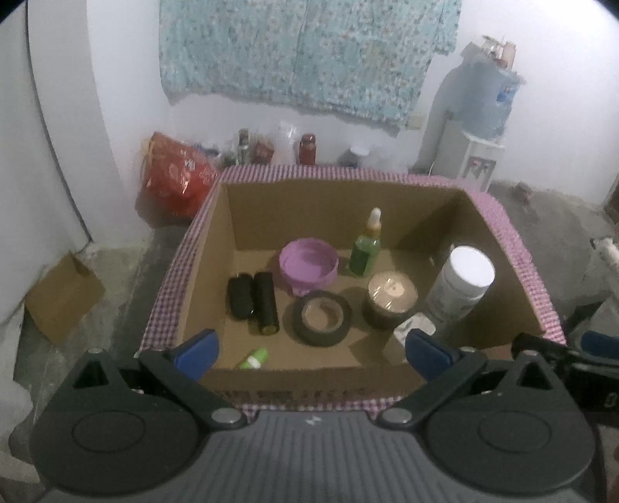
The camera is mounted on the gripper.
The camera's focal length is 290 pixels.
Question: i wonder if the green dropper bottle at pixel x=366, y=248 is wider than 2.5 inches
Reply YES or NO.
Answer: NO.

Question: How far does the pink lid at pixel x=308, y=260 sit from the green dropper bottle at pixel x=366, y=248 in inches?
Answer: 3.2 inches.

Question: From where this photo was taken, how far away is the white canister at pixel x=467, y=273 in inches?
Answer: 9.3 inches.

